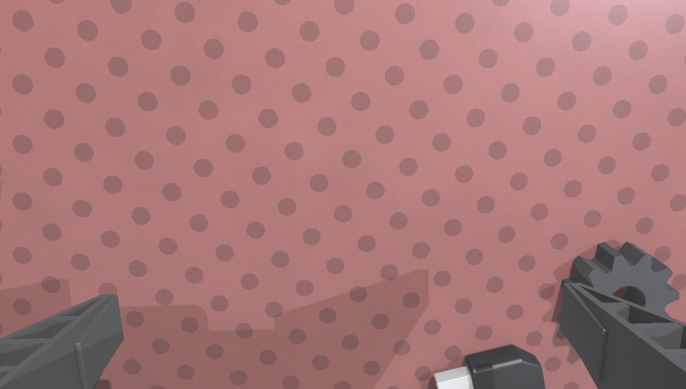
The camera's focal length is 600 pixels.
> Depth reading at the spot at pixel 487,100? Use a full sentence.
The z-distance from the camera to the spot at pixel 487,100 is 170 millimetres.
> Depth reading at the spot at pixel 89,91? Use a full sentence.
The z-distance from the camera to the spot at pixel 89,91 is 164 millimetres.
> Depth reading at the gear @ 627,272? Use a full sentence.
The z-distance from the camera to the gear @ 627,272 is 174 millimetres.
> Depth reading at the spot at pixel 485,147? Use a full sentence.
The z-distance from the camera to the spot at pixel 485,147 is 173 millimetres.
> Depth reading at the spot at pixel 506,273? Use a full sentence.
The z-distance from the camera to the spot at pixel 506,273 is 185 millimetres.
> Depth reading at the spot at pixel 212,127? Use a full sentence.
The z-distance from the camera to the spot at pixel 212,127 is 168 millimetres.
